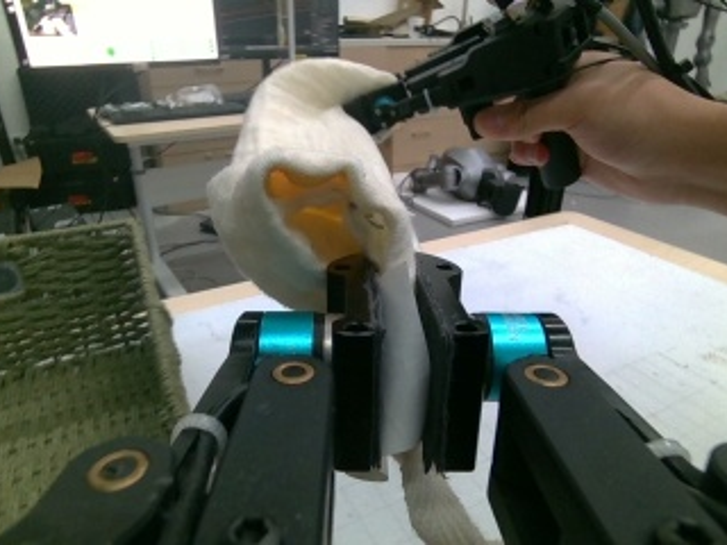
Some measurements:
Prompt: Are the camera and the spot at (164, 132) separated by more than 7 ft?
Response: no

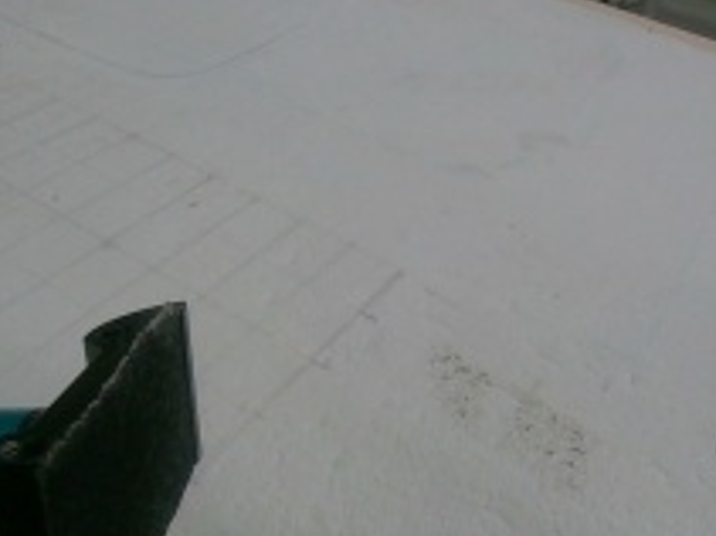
Prompt: Are the camera and the spot at (22, 473) separated by more than 0.08 ft?
Response: yes

